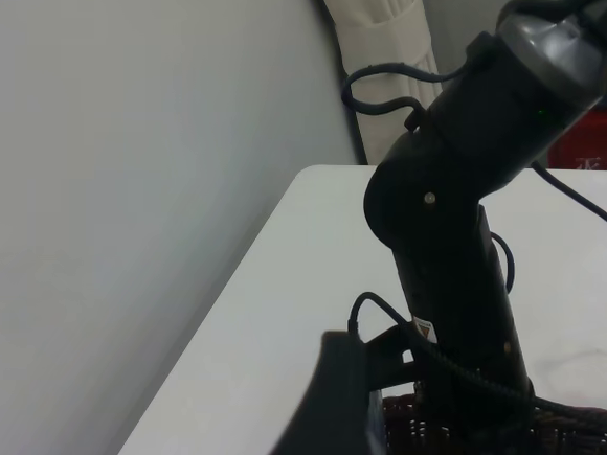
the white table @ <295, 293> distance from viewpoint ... 0.794 metres
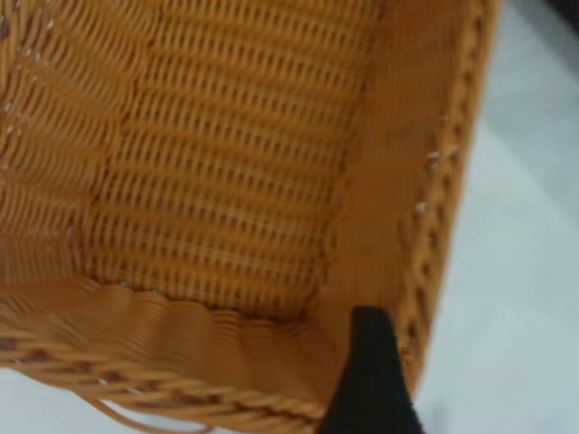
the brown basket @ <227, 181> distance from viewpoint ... 0.309 metres
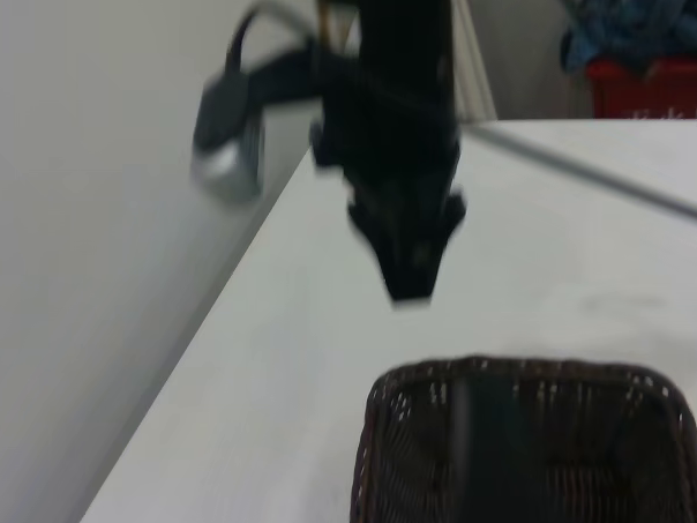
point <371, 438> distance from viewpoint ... 0.546 metres
